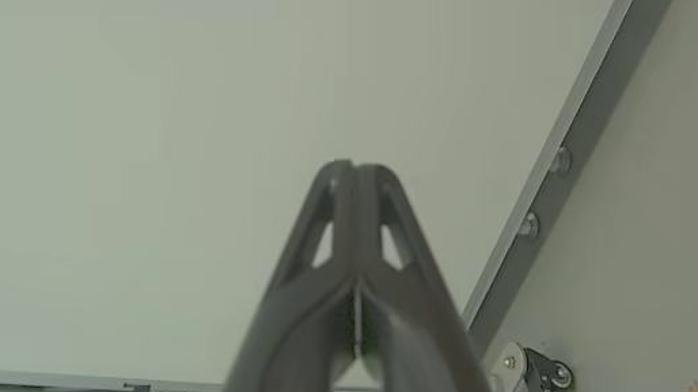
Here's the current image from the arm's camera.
(1) Could you work out the distance between the surface at column 614, row 86 and the surface at column 59, row 316? Round it. Say it as you would aloud.
Solution: seventy-three centimetres
(2) Judging by depth only, is the surface at column 488, row 187 nearer to the viewer than the surface at column 477, row 14?
Solution: no
(3) Distance from camera to the surface at column 573, row 90: does it exceed 42 centimetres?
Solution: yes
(4) Find the depth of the surface at column 59, row 316. Round it. Say it as you would aloud.
Solution: eighty-two centimetres
(5) In this picture, how far from the camera is the surface at column 628, row 254? Round it. Say it as you would aloud.
Solution: seventy-five centimetres
